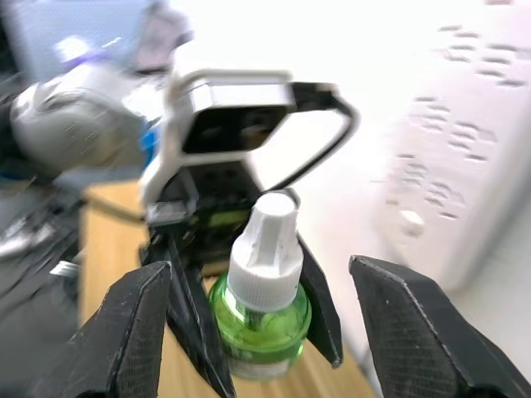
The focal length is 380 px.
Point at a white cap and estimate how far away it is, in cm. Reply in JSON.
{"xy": [267, 254], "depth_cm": 12.6}
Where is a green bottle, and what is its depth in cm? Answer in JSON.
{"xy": [259, 301], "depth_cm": 13.3}
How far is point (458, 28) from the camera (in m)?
0.21
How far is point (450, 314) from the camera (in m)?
0.07
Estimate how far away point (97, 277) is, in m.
0.52
